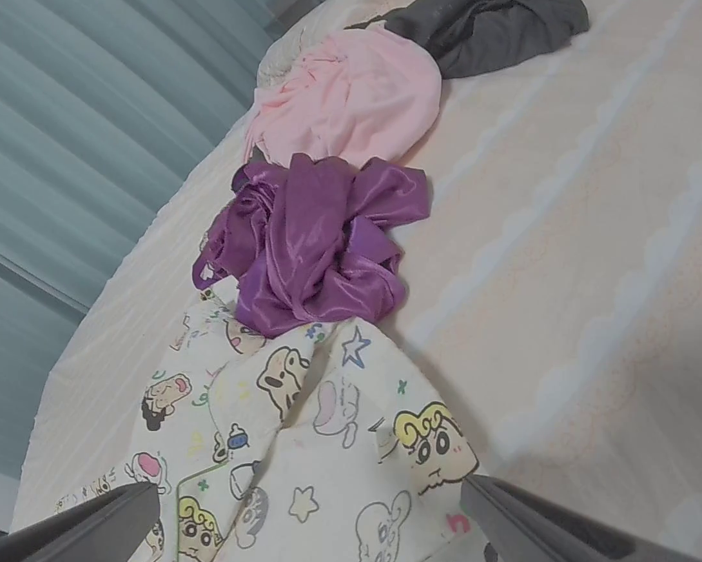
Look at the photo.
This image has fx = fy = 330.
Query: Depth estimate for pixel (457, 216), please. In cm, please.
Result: 22.9 centimetres
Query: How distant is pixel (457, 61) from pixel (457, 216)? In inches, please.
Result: 8.8 inches
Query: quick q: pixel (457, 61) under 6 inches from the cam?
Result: no
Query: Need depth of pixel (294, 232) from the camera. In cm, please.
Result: 23.8 centimetres
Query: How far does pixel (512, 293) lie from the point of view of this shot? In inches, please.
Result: 6.8 inches
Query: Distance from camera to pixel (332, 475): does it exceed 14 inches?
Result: no
